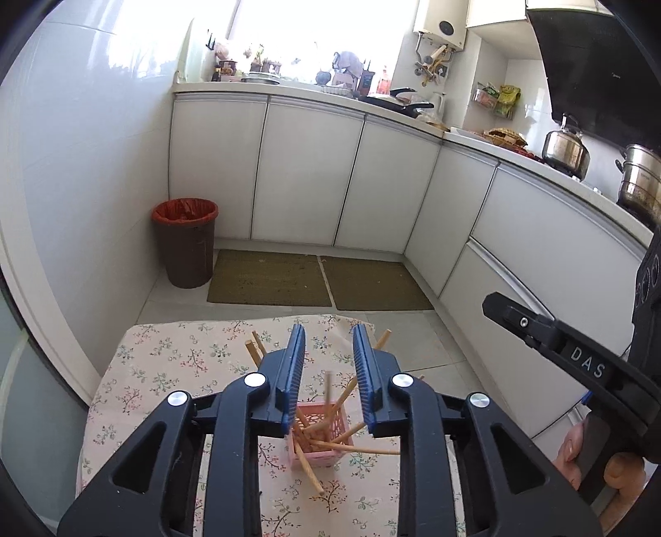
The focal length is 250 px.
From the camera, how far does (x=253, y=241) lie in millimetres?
1167

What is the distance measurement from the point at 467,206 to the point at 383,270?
568 millimetres

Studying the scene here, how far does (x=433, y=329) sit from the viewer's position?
101.9 centimetres

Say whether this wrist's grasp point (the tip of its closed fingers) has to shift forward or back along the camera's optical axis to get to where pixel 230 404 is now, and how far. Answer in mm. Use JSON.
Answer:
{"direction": "back", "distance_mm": 63}

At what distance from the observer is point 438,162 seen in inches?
42.06

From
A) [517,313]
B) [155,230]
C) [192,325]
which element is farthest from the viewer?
[155,230]

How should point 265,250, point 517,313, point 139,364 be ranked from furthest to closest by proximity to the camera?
point 265,250
point 139,364
point 517,313

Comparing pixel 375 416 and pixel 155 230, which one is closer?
pixel 375 416

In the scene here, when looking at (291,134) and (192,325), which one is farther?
(291,134)

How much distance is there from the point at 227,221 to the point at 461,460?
116.7 cm

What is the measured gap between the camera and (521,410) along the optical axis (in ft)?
1.81

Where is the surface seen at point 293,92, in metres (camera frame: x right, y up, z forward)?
(-0.141, 0.680, 0.796)

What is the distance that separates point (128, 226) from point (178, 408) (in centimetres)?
82.6

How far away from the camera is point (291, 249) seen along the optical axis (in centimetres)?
124.5

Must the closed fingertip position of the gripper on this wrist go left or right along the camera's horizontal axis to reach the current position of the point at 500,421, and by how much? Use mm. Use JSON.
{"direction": "right", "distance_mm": 54}

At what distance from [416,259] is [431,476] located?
4.186ft

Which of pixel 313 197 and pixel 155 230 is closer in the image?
pixel 155 230

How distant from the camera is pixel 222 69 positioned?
1.01m

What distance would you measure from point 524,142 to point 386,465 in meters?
1.47

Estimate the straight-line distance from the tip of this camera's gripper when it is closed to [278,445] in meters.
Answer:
0.31

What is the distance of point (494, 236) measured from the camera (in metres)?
0.77

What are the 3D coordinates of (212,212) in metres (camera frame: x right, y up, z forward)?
(-0.457, 0.222, 0.891)

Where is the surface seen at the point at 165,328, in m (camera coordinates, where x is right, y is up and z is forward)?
(-0.337, -0.119, 0.430)

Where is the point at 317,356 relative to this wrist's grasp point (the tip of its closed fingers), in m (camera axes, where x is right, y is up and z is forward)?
(-0.026, -0.133, 0.346)

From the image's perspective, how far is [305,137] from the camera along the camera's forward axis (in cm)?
92.7

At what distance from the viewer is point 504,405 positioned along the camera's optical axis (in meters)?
0.63

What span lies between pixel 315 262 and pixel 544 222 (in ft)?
3.32
